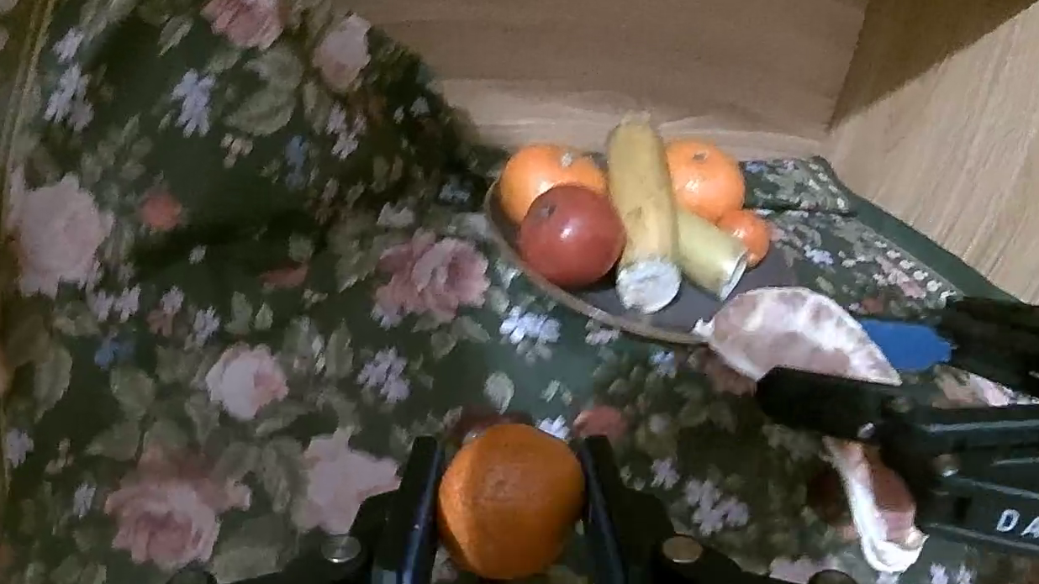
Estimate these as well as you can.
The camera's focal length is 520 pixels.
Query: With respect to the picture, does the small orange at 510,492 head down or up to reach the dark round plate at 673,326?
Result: Up
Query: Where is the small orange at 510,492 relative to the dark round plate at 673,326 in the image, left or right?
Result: Left
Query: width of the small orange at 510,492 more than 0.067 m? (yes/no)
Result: No
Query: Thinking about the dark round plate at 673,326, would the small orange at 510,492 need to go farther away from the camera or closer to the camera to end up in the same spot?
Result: Farther
